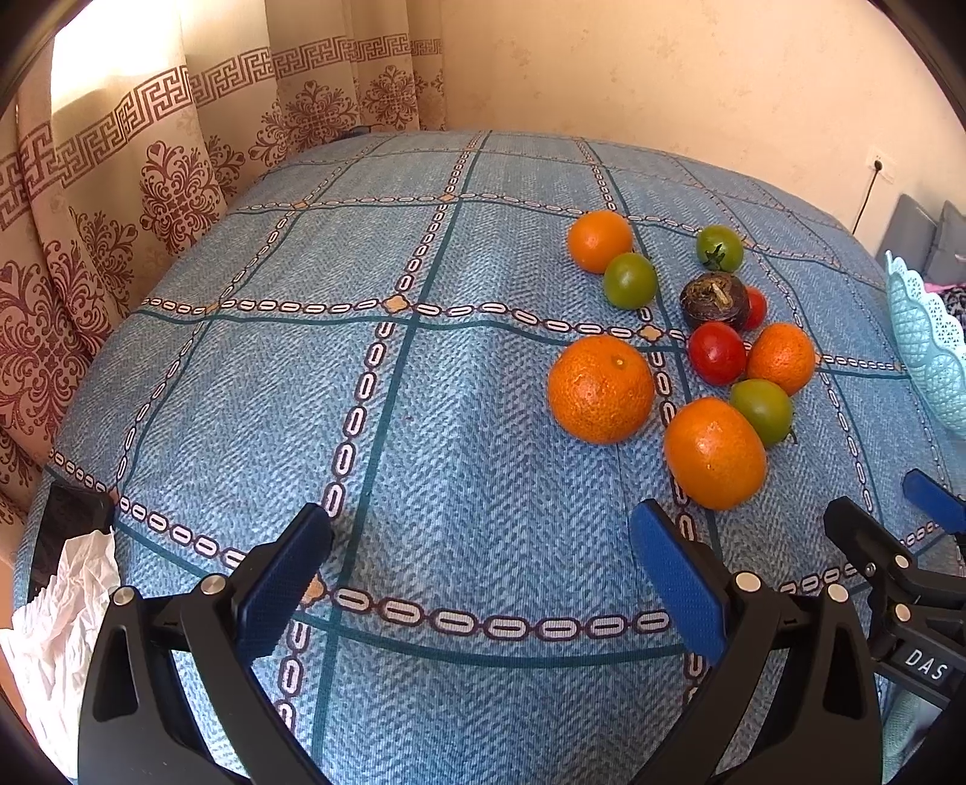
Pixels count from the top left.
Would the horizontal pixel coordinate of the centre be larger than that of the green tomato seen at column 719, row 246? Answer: no
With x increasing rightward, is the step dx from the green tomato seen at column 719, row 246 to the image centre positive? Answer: no
